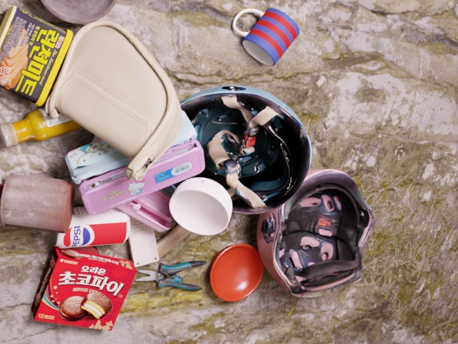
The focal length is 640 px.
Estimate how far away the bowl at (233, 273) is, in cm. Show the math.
Edge pixels: (236, 244), (236, 301)
Physical size ~ 11.6 cm
Size in the image = 301 - 244 = 57 px
Distance = focal length * physical size / size in the image = 640 * 11.6 / 57 = 130.2 cm
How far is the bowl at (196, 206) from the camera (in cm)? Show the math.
Edge pixels: (168, 206), (232, 206)
Physical size ~ 10.8 cm
Size in the image = 232 - 168 = 64 px
Distance = focal length * physical size / size in the image = 640 * 10.8 / 64 = 108.0 cm
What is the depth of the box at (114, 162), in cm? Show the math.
Edge pixels: (72, 181), (196, 133)
Physical size ~ 21.8 cm
Size in the image = sqrt((196 - 72)**2 + (181 - 133)**2) = 133 px
Distance = focal length * physical size / size in the image = 640 * 21.8 / 133 = 104.9 cm
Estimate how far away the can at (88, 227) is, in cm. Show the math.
Edge pixels: (57, 234), (130, 230)
Physical size ~ 13.0 cm
Size in the image = sqrt((130 - 57)**2 + (234 - 230)**2) = 73 px
Distance = focal length * physical size / size in the image = 640 * 13.0 / 73 = 114.0 cm
